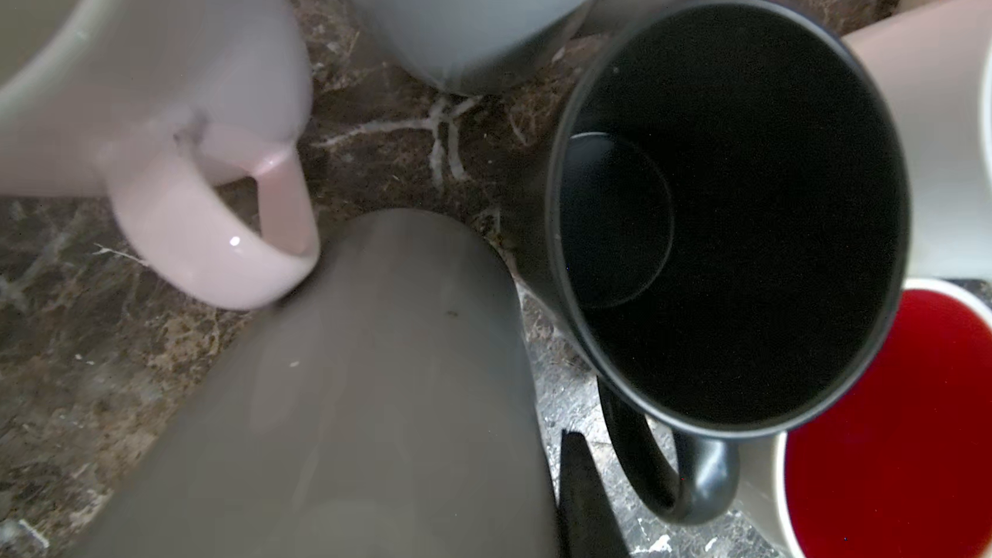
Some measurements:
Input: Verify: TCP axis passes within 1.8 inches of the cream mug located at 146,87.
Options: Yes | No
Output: No
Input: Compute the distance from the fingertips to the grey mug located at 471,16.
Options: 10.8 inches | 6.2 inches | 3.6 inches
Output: 3.6 inches
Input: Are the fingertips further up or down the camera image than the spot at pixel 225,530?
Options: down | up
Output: up
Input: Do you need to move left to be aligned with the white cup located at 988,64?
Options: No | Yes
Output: No
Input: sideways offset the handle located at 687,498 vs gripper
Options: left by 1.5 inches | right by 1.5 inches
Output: right by 1.5 inches
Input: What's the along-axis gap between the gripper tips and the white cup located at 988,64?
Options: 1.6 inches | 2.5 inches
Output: 1.6 inches
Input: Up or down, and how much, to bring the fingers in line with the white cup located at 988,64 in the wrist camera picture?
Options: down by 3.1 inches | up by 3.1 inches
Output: up by 3.1 inches
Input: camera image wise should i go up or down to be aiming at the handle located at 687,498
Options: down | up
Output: down
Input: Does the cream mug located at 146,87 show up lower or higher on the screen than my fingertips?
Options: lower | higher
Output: higher
